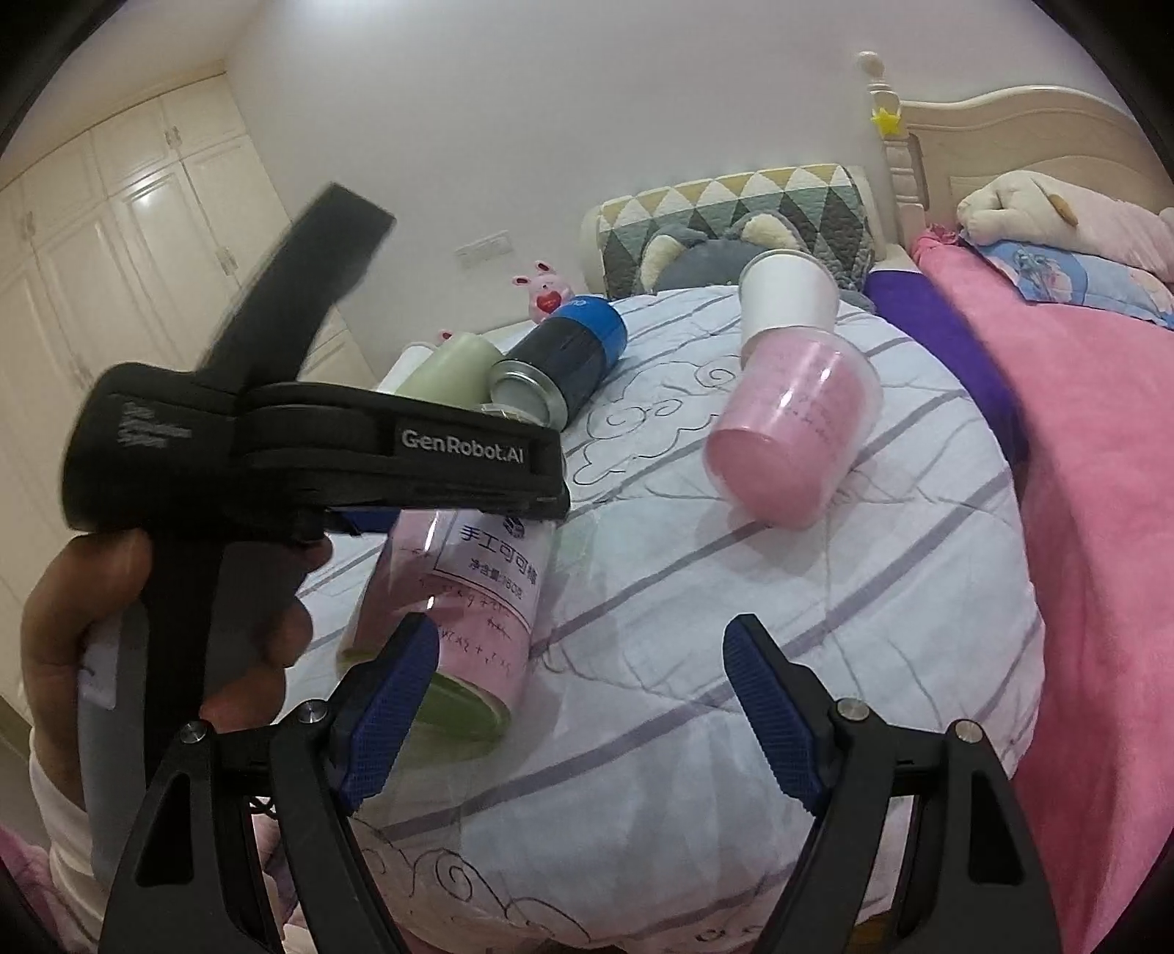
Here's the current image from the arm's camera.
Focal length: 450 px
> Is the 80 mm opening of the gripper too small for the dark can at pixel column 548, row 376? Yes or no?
no
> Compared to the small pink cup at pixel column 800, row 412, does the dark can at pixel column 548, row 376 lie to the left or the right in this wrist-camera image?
left
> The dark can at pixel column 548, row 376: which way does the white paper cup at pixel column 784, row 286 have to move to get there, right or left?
left
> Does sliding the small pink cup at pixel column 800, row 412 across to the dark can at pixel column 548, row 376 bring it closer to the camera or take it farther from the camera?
farther
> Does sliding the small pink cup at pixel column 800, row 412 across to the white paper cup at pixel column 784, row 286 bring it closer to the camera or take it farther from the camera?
farther
